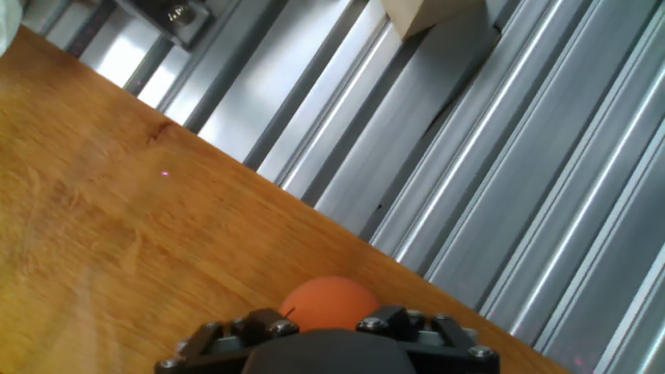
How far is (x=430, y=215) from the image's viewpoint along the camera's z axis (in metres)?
0.28

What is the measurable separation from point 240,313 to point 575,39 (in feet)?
0.86

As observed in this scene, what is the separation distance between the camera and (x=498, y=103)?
0.29 meters

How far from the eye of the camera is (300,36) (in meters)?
0.28

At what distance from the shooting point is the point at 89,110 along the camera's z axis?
0.876ft

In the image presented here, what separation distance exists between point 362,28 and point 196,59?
100 millimetres

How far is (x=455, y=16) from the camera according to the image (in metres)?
0.29

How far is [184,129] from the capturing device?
0.27 m

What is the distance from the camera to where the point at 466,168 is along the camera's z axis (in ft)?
0.93

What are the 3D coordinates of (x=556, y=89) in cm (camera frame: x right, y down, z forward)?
(13.6, -5.7, 29.1)

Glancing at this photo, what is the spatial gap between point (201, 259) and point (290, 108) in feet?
0.33

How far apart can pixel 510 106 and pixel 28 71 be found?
28.2 centimetres

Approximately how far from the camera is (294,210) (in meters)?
0.27

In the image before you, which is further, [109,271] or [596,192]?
[596,192]

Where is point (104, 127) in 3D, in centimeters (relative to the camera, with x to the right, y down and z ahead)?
(-13.1, -3.1, 26.7)

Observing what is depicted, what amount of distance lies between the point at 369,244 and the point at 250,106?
0.11 meters

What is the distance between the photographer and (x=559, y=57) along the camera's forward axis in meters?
0.29

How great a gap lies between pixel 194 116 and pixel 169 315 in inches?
4.46

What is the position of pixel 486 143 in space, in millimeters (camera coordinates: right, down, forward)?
(92, -24, 286)

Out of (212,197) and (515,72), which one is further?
(515,72)
